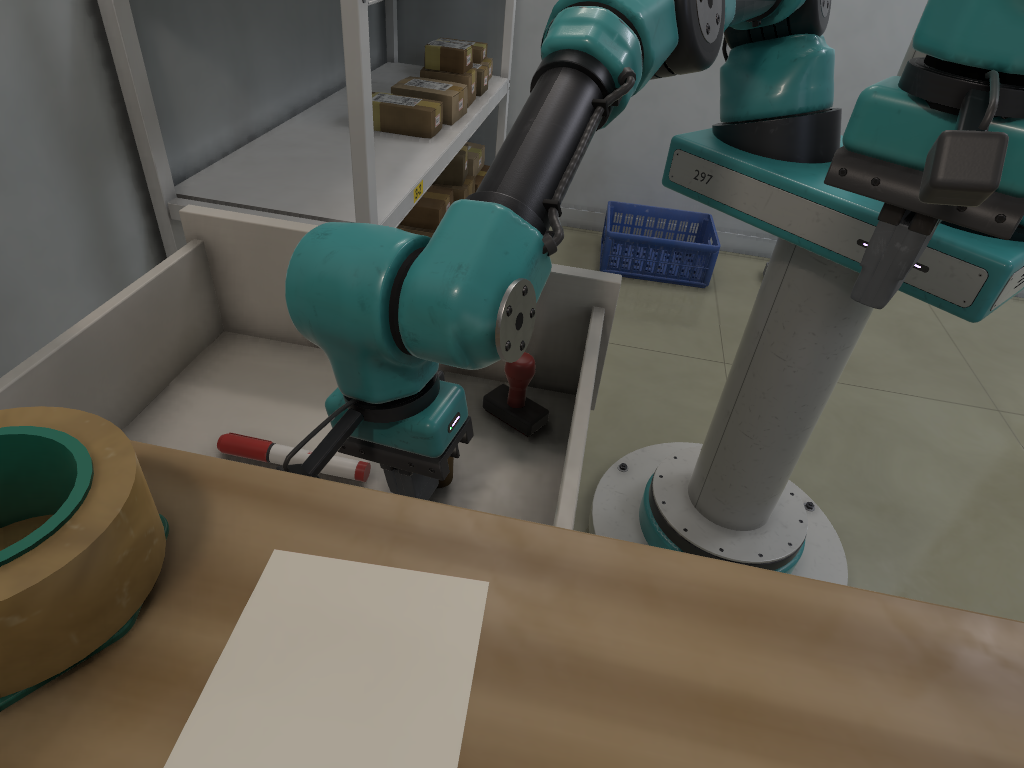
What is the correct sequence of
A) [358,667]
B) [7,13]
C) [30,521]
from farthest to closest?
[7,13] → [30,521] → [358,667]

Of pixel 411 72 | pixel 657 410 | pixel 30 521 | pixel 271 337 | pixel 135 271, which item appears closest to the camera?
pixel 30 521

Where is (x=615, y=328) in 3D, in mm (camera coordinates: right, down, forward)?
(335, -179, 2075)

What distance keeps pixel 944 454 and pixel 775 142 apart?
124.6 centimetres

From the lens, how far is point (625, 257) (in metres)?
2.302

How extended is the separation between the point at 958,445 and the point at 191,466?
1983 millimetres

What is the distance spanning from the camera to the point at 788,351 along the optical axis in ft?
3.324

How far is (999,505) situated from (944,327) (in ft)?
2.975

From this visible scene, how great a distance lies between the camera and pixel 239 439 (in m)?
0.563

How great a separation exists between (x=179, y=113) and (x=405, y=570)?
1.368 meters

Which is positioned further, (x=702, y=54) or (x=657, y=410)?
(x=657, y=410)

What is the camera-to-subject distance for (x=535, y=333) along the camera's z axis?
2.118ft

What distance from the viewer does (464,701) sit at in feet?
0.813

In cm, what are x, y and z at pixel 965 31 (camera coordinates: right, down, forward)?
(20.7, -16.1, 29.2)

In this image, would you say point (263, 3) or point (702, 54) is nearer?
point (702, 54)

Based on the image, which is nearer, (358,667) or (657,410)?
(358,667)

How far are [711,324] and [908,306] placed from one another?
32.59 inches

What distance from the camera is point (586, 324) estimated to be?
0.628 meters

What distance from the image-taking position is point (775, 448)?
1.123m

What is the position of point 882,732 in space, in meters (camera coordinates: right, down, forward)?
(0.146, 0.137, 0.252)

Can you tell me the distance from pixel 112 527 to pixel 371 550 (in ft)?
0.348

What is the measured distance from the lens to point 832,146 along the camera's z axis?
91.6cm

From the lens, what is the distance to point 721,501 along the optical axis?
1233mm
